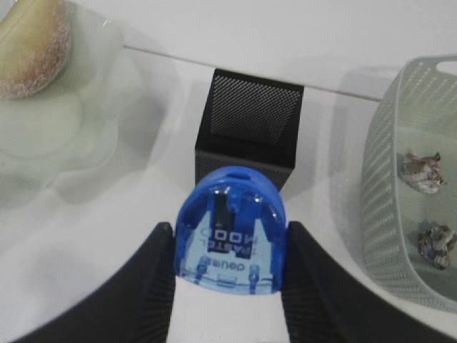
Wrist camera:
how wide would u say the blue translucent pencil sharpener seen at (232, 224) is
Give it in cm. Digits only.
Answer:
3.5
